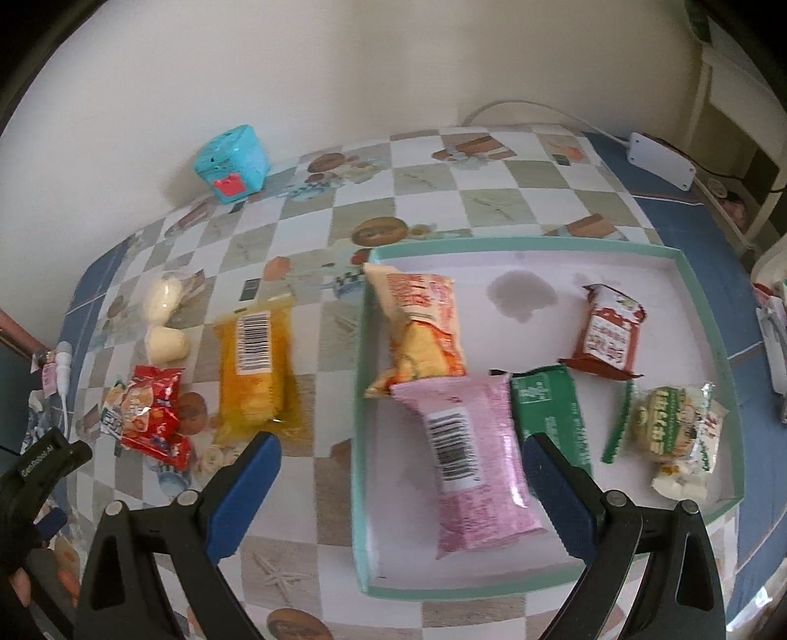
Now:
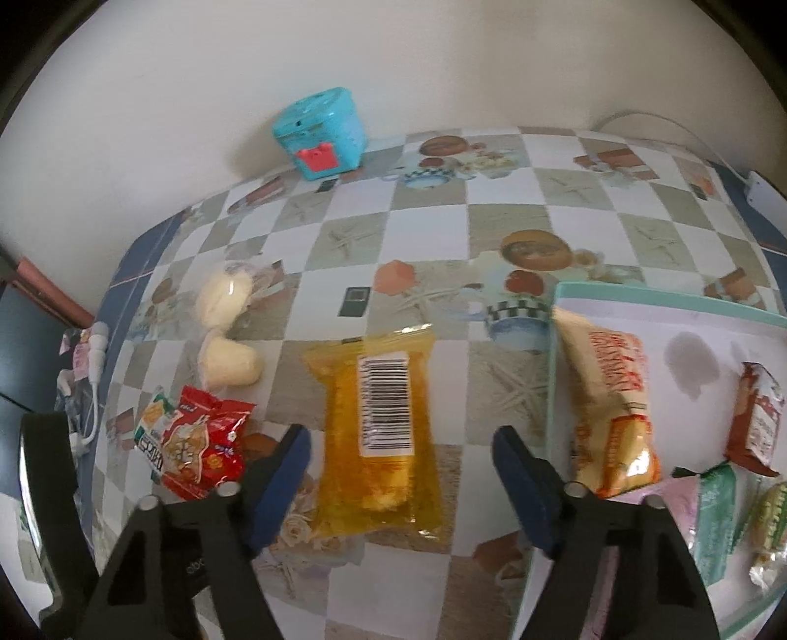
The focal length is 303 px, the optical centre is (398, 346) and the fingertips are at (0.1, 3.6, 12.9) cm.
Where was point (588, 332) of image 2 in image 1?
[386, 274]
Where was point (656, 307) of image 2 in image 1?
[472, 253]
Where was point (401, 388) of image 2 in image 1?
[263, 330]
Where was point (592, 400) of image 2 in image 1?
[388, 320]
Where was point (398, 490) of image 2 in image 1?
[261, 395]
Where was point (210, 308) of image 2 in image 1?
[152, 307]
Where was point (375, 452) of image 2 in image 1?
[246, 371]
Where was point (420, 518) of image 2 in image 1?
[281, 419]
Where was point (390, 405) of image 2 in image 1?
[256, 342]
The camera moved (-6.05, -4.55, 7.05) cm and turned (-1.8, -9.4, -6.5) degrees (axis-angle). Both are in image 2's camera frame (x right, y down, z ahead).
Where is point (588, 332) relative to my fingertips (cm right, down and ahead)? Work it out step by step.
Match in image 1: (386, 274)
Lens distortion: too large to triangulate
Estimated depth ≈ 12.3 cm
Right of the camera ≈ 9.0 cm
Down from the camera ≈ -0.7 cm
From the fingertips = (right, down, depth) − fingertips = (9.0, -0.7, 12.3) − (0.1, 3.6, 12.9) = (8.9, -4.3, -0.6) cm
Between the fingers? no
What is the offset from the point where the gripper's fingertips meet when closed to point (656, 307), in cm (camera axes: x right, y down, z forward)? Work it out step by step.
Match in image 1: (472, 253)
Lens distortion: too large to triangulate
Estimated depth ≈ 13.7 cm
Right of the camera ≈ 16.2 cm
Down from the camera ≈ -2.5 cm
From the fingertips = (right, down, depth) − fingertips = (16.2, -2.5, 13.7) − (0.1, 3.6, 12.9) = (16.1, -6.1, 0.8) cm
Between the fingers? no
